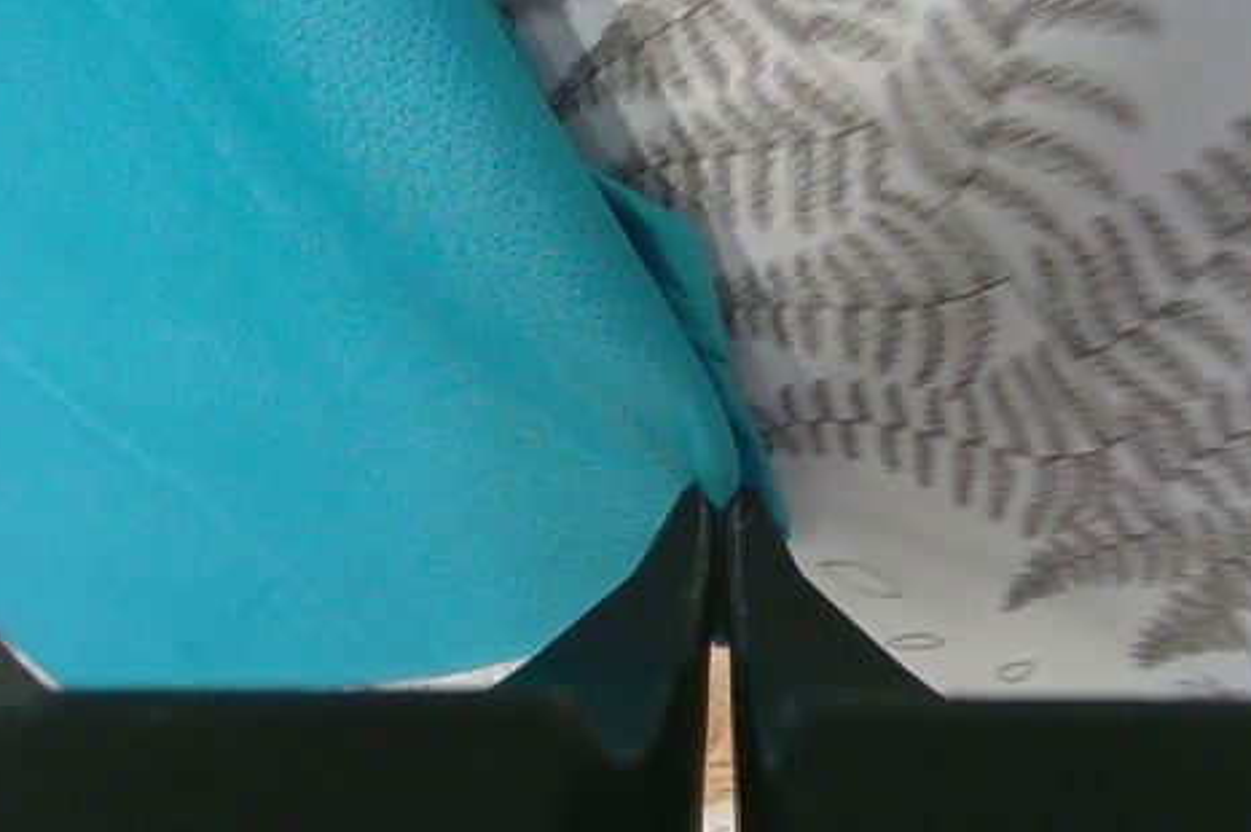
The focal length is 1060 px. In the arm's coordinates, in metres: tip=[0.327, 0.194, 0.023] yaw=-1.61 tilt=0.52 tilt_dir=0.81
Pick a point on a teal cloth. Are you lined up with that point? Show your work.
Teal cloth: at (285, 374)
Going straight down, the gripper lands at: (747, 472)
Error right in the image ≈ -0.074 m
Error up in the image ≈ 0.007 m
Image right, in the arm's axes = (cos(yaw), sin(yaw)) = (cos(-1.61), sin(-1.61)) = (-0.039, -0.999)
Image up, in the arm's axes = (-sin(yaw), cos(yaw)) = (0.999, -0.039)
Move = error right · image right + error up · image up = -0.074 · (-0.039, -0.999) + 0.007 · (0.999, -0.039) = (0.010, 0.074) m
Target = tip + move = (0.327, 0.194) + (0.010, 0.074) = (0.337, 0.268) m
Distance to move = √(0.010² + 0.074²) = 0.075 m
Lined up (within 0.02 m)? 0.075 ≥ 0.02, so no
